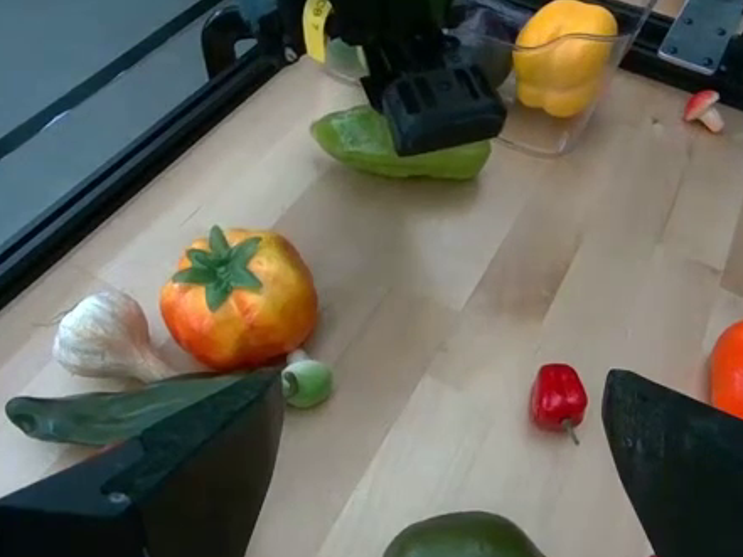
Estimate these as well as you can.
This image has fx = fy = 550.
Gripper to the right of the garlic bulb? Yes.
Which direction, right or left, takes the gripper closer to the green cucumber? Left.
which direction does the dark green round fruit at <464, 554> need to be dragged to reach the garlic bulb, right or left? Left.
